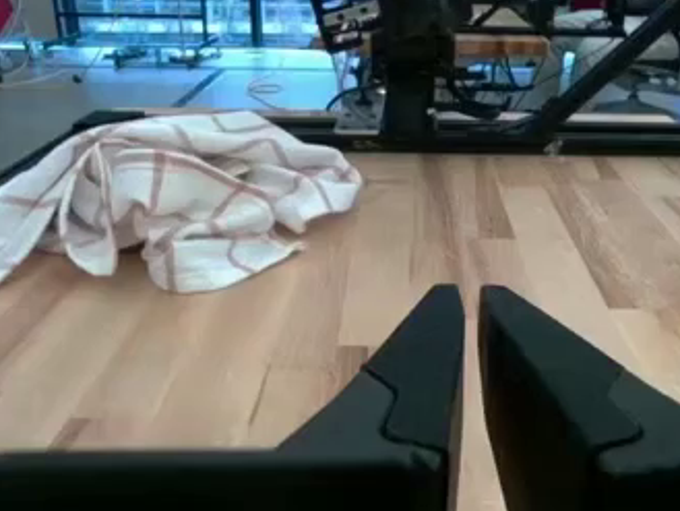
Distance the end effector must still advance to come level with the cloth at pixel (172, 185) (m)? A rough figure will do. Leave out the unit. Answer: 0.38
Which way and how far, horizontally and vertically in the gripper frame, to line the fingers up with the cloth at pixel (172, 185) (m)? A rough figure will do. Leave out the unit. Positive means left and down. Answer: 0.19, 0.10
